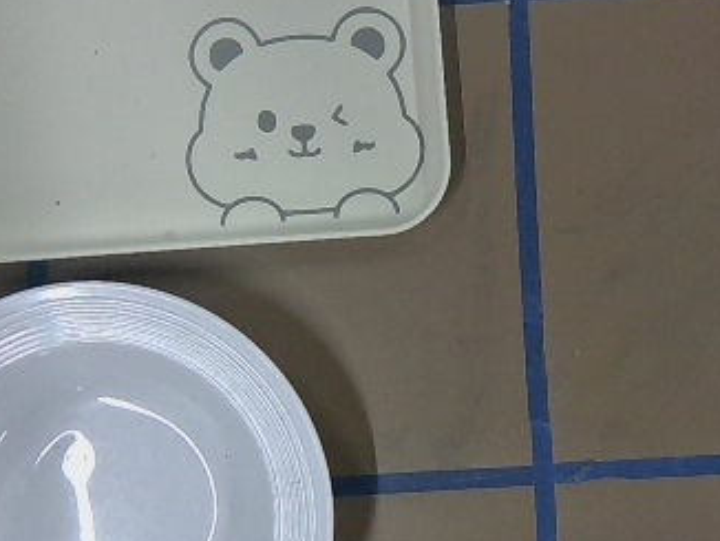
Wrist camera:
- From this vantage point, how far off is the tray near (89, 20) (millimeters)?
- 523 millimetres.
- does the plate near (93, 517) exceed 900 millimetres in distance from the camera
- No.
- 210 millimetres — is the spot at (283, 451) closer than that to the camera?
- No.
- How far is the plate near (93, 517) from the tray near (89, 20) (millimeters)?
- The distance is about 243 millimetres.
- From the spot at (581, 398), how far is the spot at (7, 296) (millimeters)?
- Looks like 288 millimetres.
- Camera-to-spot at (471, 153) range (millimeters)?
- Approximately 501 millimetres.
